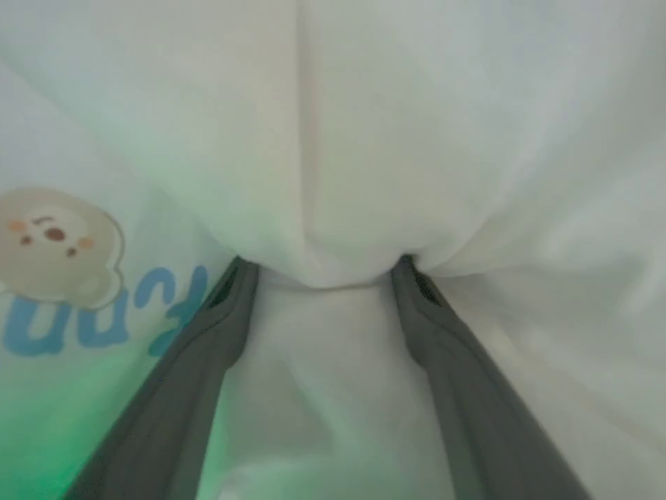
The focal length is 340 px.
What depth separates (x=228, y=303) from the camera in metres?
0.086

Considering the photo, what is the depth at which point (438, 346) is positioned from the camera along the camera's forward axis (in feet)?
0.263

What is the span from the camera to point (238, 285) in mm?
91

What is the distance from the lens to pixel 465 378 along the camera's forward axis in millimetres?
72

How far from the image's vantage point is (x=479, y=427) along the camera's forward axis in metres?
0.064

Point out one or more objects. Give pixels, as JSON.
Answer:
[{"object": "garment", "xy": [493, 139]}]

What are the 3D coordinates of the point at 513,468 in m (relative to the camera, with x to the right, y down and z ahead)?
(0.029, 0.036, 0.057)

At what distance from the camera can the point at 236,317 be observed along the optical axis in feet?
0.279

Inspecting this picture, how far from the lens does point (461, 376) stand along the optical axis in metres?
0.073

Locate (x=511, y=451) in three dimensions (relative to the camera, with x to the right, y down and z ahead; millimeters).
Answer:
(30, 34, 58)

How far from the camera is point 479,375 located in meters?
0.071
